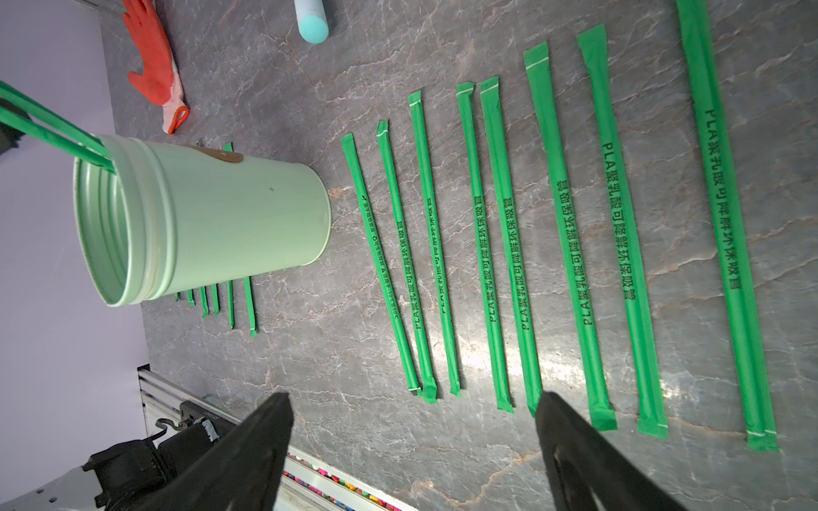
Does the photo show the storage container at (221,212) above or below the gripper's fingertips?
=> above
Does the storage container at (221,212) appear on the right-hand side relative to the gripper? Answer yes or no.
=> no
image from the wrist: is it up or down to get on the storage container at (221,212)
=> up
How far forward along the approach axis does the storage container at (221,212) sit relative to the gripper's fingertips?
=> about 13.1 cm
